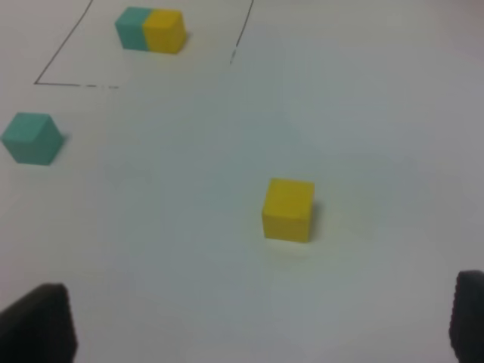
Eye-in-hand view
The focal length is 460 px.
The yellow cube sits 15.2 inches from the camera.
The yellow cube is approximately 1.7 inches in width.
